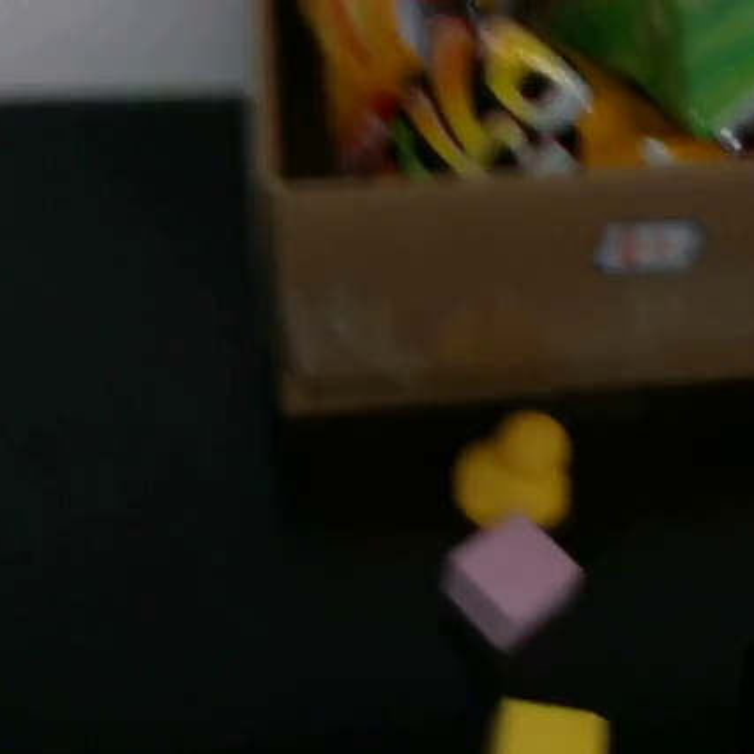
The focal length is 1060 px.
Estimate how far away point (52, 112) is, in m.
0.609
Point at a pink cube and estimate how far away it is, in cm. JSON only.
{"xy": [509, 578], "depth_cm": 41.9}
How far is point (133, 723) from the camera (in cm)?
41.2
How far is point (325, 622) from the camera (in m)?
0.439
